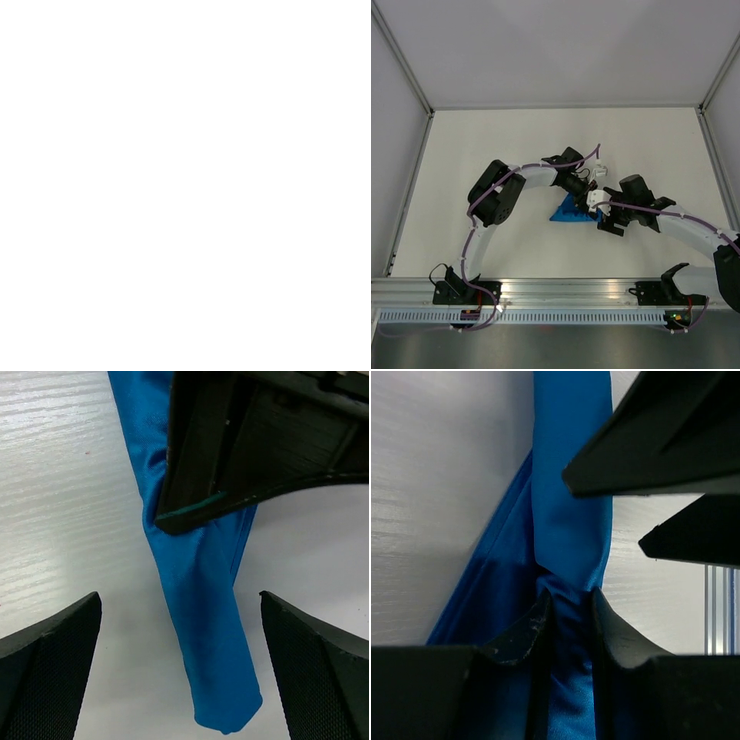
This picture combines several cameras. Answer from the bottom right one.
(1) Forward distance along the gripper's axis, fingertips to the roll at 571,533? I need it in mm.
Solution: 13 mm.
